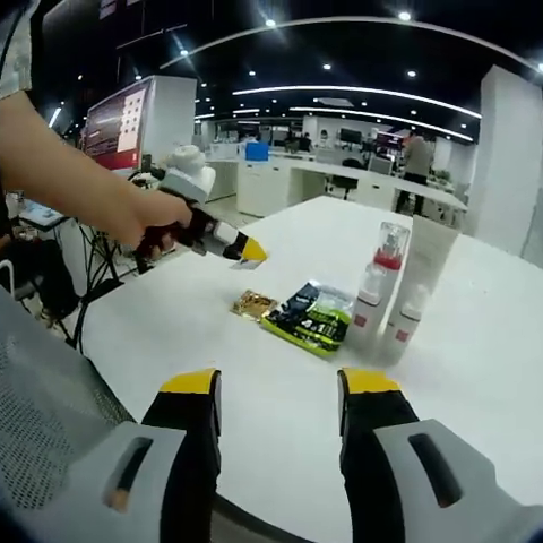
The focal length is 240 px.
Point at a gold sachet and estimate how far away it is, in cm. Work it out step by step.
Position in the image: (252, 303)
Opposite edges: (237, 299), (268, 312)
Span in the image = sqrt((268 - 237)**2 + (312 - 299)**2) = 34 px
Physical span ~ 5.6 cm
Depth = focal length * physical span / span in the image = 240 * 5.6 / 34 = 39.5 cm
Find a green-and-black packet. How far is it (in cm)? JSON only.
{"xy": [311, 317], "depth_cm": 36.2}
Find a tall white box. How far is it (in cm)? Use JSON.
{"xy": [430, 266], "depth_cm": 24.3}
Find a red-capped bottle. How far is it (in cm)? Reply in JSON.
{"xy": [391, 243], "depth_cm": 26.9}
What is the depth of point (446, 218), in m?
3.413
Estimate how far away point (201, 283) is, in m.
0.430
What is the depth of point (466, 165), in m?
4.128
